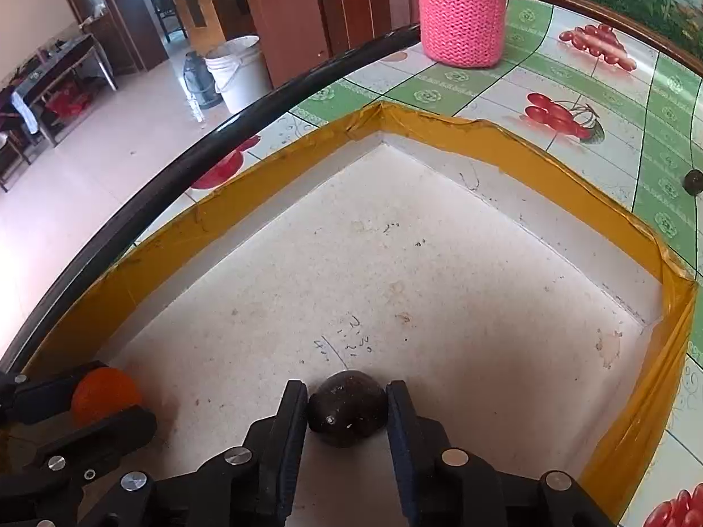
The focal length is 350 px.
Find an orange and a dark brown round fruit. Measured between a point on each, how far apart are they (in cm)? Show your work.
Orange: at (104, 391), depth ≈ 11.4 cm
Dark brown round fruit: at (349, 404), depth ≈ 11.0 cm
Offset in the image plane ≈ 9.9 cm
Depth offset = 11.4 − 11.0 = 0.4 cm
Total distance = √(offset in the image plane² + depth offset²) = √(9.9² + 0.4²) = 9.9 cm
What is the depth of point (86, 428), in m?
0.094
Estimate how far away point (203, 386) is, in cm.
13.9
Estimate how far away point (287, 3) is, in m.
0.945
